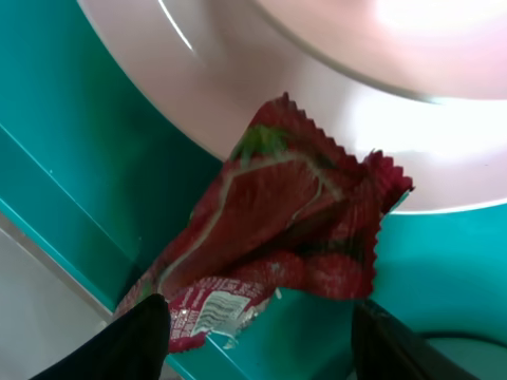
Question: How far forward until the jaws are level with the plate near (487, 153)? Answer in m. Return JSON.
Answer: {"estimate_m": 0.027}

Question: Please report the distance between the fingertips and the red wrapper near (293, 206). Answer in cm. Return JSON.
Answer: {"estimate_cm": 3.3}

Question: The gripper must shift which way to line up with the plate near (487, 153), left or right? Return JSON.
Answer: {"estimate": "right"}

